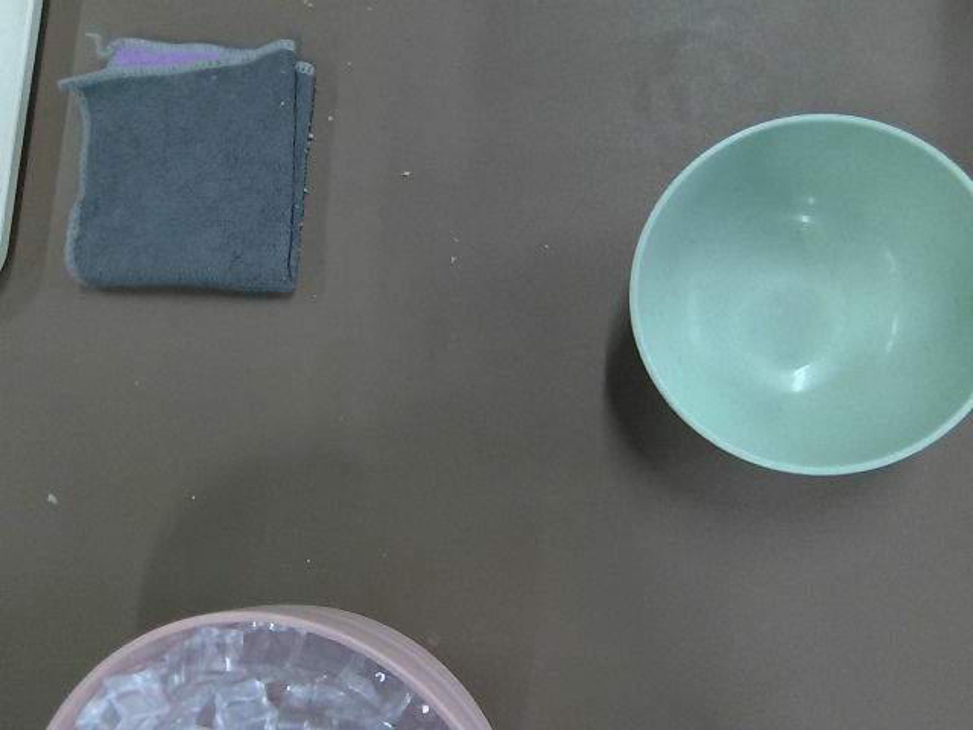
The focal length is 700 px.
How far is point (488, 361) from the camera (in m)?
0.34
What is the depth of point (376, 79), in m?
0.36
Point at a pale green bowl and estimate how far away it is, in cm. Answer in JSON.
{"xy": [801, 292], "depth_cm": 31.2}
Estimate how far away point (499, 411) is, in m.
0.34
